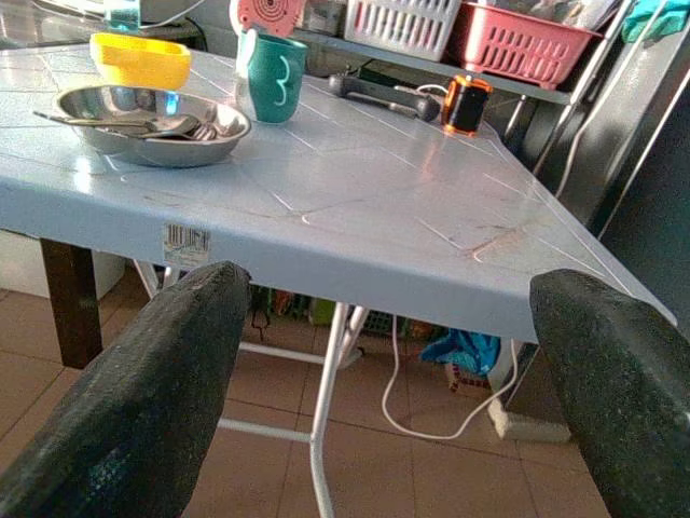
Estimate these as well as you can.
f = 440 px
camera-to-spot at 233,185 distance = 365 mm.
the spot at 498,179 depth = 567 mm.
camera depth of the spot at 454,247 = 355 mm.
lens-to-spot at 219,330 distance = 82 mm.
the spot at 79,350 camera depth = 984 mm.
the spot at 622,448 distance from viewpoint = 70 mm.
